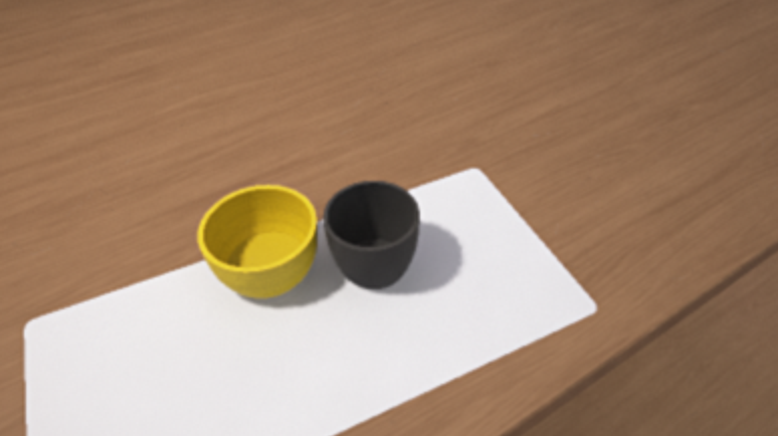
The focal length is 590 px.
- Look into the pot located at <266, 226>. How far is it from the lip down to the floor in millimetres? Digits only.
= 51
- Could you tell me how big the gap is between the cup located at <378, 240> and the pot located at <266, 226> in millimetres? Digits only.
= 7
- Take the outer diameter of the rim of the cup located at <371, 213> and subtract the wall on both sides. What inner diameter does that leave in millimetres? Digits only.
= 78
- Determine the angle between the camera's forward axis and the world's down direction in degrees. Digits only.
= 43
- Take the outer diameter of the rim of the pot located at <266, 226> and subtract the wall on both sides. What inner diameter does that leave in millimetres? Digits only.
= 95
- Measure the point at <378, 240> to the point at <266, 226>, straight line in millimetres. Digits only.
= 112
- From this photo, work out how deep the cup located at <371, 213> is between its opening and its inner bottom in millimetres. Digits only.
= 67
